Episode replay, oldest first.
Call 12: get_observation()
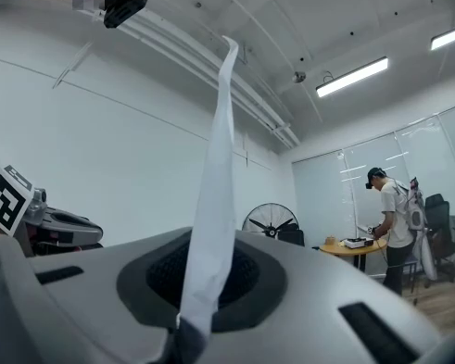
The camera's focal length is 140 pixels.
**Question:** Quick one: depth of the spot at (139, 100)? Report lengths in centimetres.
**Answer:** 105.8 centimetres

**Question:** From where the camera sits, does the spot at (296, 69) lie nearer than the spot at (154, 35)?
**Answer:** no

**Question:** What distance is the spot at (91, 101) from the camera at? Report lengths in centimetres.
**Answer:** 71.7 centimetres

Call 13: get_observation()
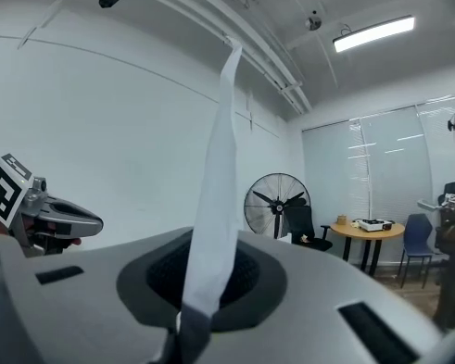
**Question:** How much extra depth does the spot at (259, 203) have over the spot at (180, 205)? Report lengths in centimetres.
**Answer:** 71.1 centimetres

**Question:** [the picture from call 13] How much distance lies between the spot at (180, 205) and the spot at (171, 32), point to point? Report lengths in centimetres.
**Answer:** 177.3 centimetres

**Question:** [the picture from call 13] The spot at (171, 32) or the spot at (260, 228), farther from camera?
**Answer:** the spot at (260, 228)

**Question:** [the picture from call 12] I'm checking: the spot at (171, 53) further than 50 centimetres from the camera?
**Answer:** yes

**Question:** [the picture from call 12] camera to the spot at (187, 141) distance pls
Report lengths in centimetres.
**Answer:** 143.9 centimetres

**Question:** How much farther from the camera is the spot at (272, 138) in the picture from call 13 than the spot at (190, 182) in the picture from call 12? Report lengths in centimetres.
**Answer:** 85.4 centimetres

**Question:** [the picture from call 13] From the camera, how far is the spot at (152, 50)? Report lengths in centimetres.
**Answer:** 80.0 centimetres

